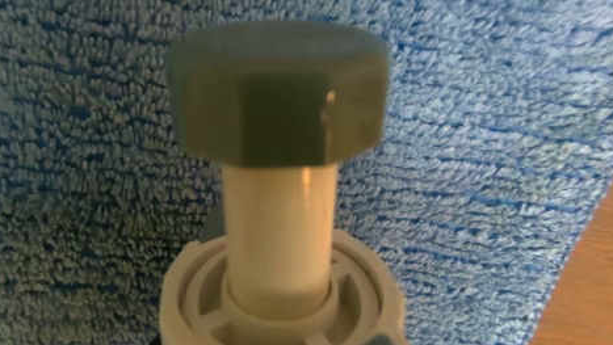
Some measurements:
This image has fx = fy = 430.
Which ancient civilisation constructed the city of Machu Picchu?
The Inca civilisation
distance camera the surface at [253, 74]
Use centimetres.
5.2 cm
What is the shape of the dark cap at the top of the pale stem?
The dark cap is a faceted, roughly hexagonal prism.
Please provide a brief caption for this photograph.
Plastic fitting against blue textured fabric
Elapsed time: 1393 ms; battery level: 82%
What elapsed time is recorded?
1393 ms
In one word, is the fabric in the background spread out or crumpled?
Spread
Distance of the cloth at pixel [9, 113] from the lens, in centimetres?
6.7 cm
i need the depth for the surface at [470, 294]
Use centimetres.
9.9 cm
